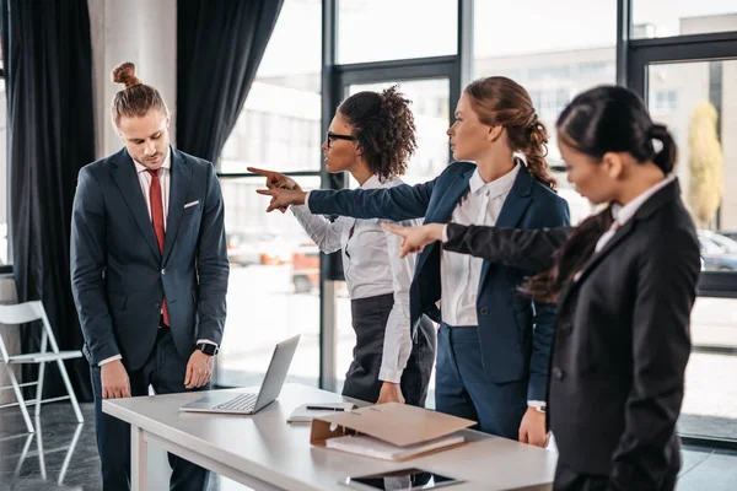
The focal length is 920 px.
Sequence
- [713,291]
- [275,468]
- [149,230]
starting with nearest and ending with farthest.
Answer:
[275,468] < [149,230] < [713,291]

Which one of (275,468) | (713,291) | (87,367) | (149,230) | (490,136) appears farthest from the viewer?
(87,367)

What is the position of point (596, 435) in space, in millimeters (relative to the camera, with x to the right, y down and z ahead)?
(372, 310, 1510)

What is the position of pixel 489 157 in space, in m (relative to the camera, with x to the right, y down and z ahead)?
(0.30, -0.22, 2.27)

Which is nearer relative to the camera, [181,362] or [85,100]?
[181,362]

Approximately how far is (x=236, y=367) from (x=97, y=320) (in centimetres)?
383

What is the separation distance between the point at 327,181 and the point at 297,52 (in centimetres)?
93

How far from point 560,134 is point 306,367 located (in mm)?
4724

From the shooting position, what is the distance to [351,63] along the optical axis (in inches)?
232

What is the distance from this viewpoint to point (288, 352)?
243 cm

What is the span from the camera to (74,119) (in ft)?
20.2

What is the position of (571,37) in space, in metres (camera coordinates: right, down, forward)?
(1.14, -1.16, 5.16)

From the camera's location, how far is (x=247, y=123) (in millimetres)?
6371

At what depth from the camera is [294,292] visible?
6.19m

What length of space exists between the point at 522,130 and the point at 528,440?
2.44 feet

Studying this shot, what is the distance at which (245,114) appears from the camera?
6359 millimetres

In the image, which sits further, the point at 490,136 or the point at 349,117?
the point at 349,117

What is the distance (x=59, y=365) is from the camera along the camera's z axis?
5691 mm

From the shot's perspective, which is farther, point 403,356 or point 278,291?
point 278,291

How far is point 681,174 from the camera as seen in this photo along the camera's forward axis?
197 inches

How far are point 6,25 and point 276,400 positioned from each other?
4358 millimetres

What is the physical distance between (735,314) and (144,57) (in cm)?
395

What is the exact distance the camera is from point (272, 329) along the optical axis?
632 cm
